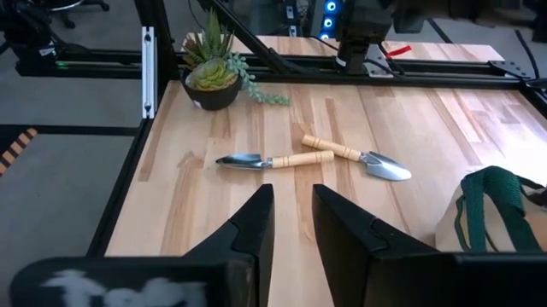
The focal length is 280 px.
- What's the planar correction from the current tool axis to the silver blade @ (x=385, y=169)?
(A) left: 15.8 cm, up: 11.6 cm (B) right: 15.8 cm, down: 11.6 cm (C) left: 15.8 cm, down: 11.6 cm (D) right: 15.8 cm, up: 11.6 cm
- B
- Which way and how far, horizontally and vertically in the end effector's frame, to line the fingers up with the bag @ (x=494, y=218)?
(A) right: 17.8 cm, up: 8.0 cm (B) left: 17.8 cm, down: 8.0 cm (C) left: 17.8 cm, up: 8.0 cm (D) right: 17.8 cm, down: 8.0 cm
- D
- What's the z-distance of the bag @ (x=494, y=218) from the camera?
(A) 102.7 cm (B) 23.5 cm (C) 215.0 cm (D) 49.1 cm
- B
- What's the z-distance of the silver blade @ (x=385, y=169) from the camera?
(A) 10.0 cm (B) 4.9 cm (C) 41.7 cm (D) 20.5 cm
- C
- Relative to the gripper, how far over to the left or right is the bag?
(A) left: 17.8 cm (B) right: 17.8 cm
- B
